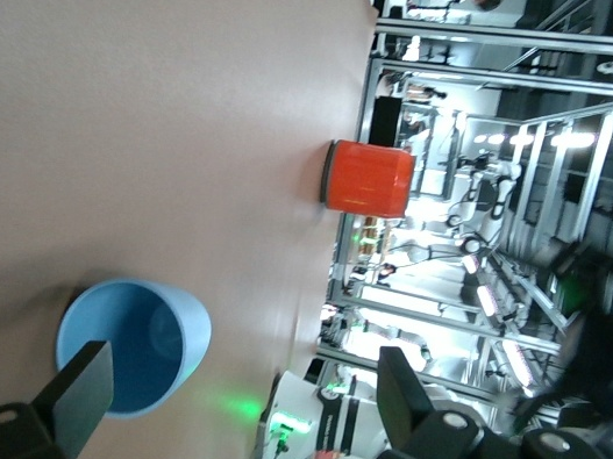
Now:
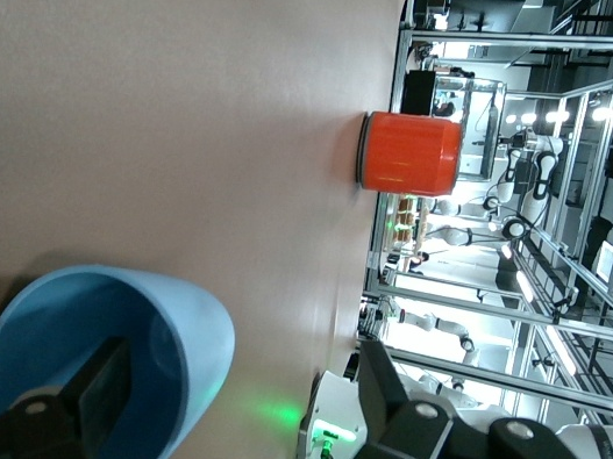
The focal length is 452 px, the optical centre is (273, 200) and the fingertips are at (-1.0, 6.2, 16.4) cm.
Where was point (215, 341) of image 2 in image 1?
[199, 331]
